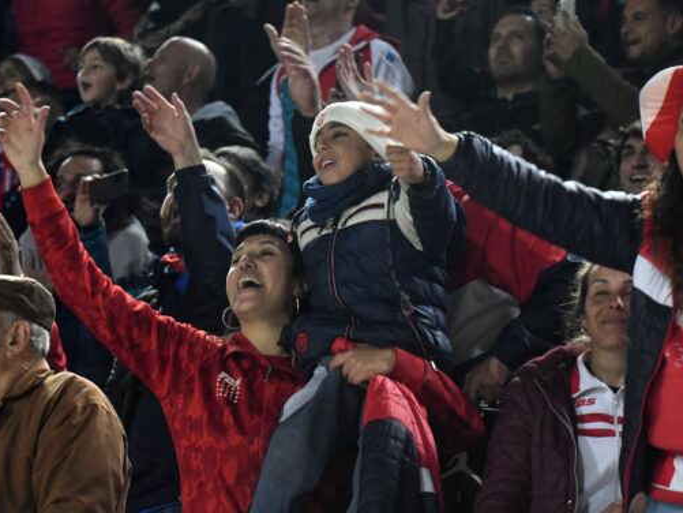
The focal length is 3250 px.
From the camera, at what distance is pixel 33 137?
1033 centimetres

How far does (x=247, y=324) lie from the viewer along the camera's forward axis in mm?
10485

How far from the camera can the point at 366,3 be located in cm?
1533

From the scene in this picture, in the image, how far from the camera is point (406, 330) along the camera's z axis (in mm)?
9609

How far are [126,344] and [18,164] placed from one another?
0.66m

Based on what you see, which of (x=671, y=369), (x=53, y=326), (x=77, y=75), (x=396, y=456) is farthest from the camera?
(x=77, y=75)

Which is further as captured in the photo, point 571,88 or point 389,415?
point 571,88

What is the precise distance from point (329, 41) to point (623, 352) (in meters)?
5.64

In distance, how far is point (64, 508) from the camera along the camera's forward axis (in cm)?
869

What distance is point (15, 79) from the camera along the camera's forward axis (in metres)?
17.2

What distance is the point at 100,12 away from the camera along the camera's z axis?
18.0 metres

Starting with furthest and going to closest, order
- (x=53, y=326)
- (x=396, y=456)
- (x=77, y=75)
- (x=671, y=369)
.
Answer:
(x=77, y=75) → (x=53, y=326) → (x=396, y=456) → (x=671, y=369)

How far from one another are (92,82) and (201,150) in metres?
3.42

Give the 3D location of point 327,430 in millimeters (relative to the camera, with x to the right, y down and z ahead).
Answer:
(-39, 502, 9383)

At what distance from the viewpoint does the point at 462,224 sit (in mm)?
10007

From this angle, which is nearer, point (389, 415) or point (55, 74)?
point (389, 415)

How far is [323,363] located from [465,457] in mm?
609

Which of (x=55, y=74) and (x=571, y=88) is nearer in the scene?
(x=571, y=88)

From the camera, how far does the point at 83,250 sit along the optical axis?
1035 centimetres

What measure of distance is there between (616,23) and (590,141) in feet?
3.23

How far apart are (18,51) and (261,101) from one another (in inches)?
125

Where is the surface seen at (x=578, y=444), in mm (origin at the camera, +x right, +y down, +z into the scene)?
(677, 535, 9264)

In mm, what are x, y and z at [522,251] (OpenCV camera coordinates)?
(579, -15, 10366)
